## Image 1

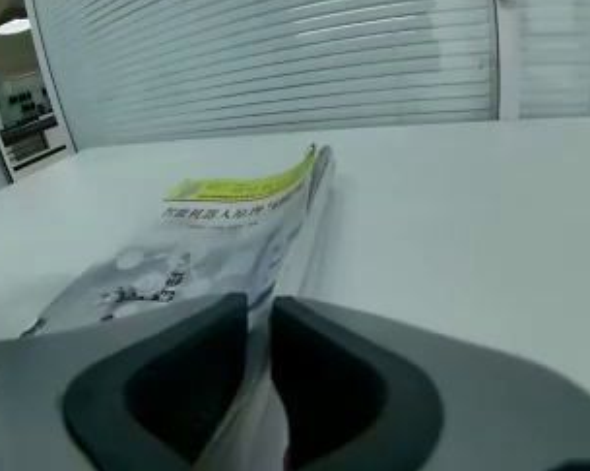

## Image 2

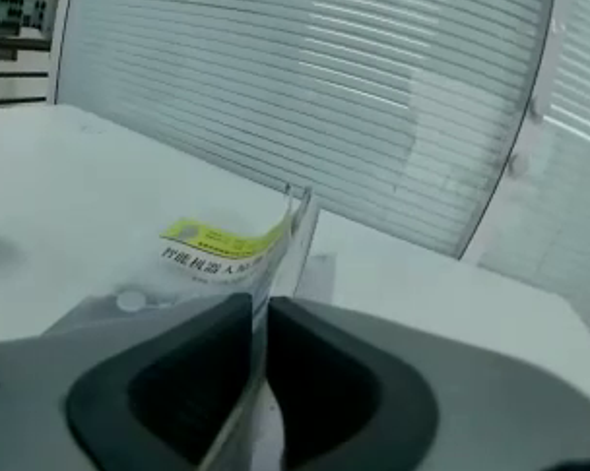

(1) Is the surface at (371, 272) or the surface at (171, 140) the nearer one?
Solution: The surface at (371, 272).
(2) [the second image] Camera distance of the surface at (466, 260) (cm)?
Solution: 50.4 cm.
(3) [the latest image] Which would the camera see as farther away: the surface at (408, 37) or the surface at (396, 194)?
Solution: The surface at (396, 194).
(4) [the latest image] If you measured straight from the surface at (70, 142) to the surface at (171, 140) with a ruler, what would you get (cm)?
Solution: 20.9 cm.
